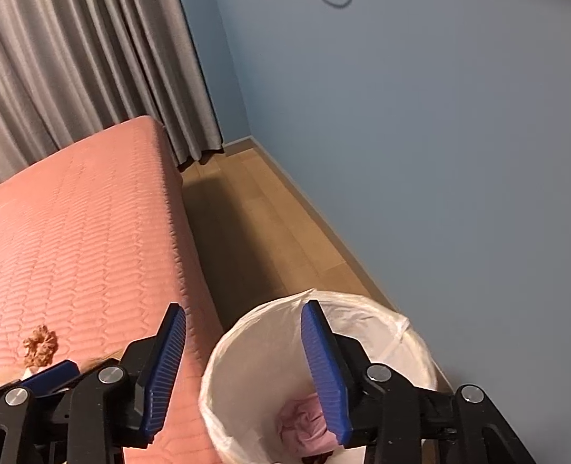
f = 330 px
**Is the spot at pixel 254,454 set back farther from the camera than the spot at pixel 89,220?**
Nope.

**Compare the depth of the spot at pixel 337,355 and the spot at pixel 321,277; which is closer to the camera?**
The spot at pixel 337,355.

**The spot at pixel 292,229 or the spot at pixel 447,127: which one is farther away from the camera?**
The spot at pixel 292,229.

**distance the spot at pixel 292,229 and the spot at pixel 254,454**
Approximately 1026 millimetres.

**Work out how far the spot at pixel 80,275 is from the camera's viewpoint.**
Approximately 497 millimetres.

**What's the length of the vector from the spot at pixel 447,127 to the spot at pixel 321,277?**
Approximately 705 millimetres.

**How far do you reckon the spot at pixel 89,220 is from the spot at pixel 80,275?**
Approximately 185 millimetres.

